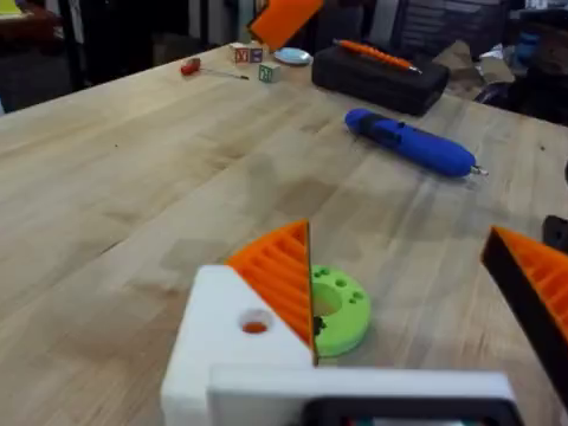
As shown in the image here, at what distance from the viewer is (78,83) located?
266.0 cm

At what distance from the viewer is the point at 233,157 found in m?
0.576

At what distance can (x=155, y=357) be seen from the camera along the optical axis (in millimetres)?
319

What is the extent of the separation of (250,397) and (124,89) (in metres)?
0.720

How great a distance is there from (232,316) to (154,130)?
54.9 centimetres

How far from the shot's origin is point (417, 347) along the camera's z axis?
13.91 inches

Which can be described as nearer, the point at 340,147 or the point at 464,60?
the point at 340,147

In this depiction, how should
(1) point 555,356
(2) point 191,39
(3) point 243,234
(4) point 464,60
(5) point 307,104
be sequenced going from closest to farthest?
(1) point 555,356, (3) point 243,234, (5) point 307,104, (4) point 464,60, (2) point 191,39

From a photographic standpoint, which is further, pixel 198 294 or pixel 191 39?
pixel 191 39

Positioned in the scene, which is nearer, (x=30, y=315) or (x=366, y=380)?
(x=366, y=380)

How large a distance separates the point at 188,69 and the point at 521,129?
2.052 ft

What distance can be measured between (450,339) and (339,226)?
0.551ft

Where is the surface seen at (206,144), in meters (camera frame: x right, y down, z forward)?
(-0.107, -0.094, 0.599)

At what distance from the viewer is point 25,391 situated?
290 mm

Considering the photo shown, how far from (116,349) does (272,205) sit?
9.23 inches

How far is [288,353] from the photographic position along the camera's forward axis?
9.9cm

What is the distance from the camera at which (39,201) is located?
1.495ft

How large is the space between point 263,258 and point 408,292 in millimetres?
298

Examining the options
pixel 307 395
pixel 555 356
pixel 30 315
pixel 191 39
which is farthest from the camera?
pixel 191 39

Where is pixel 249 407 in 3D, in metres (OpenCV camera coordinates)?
(-0.007, 0.041, 0.090)

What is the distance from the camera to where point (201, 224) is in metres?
0.454

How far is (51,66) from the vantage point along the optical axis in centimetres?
307.6

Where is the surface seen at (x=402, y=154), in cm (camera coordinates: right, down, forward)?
(17.3, -8.5, 62.2)
